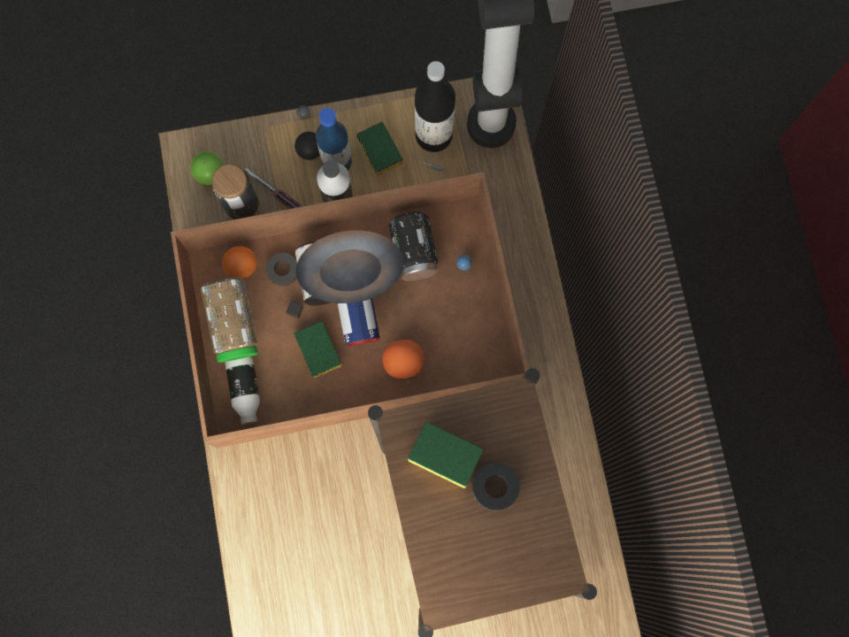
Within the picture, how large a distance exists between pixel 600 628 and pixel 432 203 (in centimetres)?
87.1

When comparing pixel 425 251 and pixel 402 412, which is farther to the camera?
pixel 425 251

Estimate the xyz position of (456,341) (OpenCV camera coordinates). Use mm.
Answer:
(63, 46, 2084)

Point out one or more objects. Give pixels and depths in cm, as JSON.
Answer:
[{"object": "jar", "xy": [229, 318], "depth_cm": 194.8}]

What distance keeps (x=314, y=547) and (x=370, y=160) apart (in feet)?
2.493

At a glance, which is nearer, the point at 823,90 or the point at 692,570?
the point at 692,570

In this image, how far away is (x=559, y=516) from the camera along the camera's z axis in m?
1.476

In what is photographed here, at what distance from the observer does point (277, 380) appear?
6.779 feet

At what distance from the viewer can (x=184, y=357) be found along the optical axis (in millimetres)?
2876

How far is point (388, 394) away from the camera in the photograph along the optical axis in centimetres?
206.1

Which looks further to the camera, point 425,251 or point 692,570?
point 425,251

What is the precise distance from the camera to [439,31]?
3082 mm

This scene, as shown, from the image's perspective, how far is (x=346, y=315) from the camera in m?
1.977

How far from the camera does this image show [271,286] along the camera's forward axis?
2106mm

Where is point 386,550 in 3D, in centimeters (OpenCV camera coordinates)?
(-7.2, 43.3, 200.2)

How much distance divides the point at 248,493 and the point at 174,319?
0.995m

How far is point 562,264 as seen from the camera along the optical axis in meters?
2.613

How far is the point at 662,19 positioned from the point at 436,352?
152.6cm
